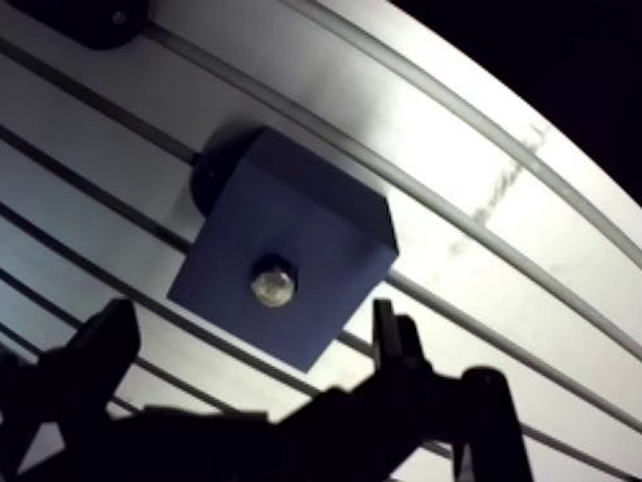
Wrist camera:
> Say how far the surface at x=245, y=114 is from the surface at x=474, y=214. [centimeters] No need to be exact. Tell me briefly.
approx 13 cm
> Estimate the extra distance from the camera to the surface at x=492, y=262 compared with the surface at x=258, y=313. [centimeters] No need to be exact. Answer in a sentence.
It's 6 cm deeper.
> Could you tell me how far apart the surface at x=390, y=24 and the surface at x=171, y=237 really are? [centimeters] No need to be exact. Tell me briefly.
17 cm
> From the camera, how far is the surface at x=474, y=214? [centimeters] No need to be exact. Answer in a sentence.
It's roughly 26 cm from the lens.
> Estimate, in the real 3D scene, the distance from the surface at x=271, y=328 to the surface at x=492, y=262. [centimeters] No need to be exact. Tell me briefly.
~14 cm
